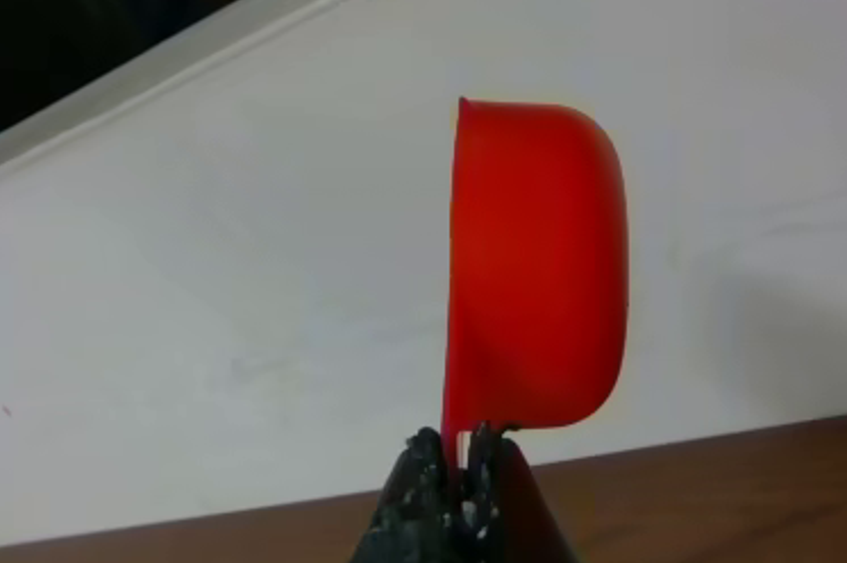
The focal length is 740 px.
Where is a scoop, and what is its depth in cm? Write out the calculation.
Pixel: (537, 200)
Edges: (531, 426), (545, 104)
Span in the image = sqrt((545 - 531)**2 + (426 - 104)**2) = 322 px
Actual span ~ 4.8 cm
Depth = focal length * actual span / span in the image = 740 * 4.8 / 322 = 11.0 cm
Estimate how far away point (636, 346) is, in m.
0.486
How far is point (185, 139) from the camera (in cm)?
48.4
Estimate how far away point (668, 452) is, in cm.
50.4
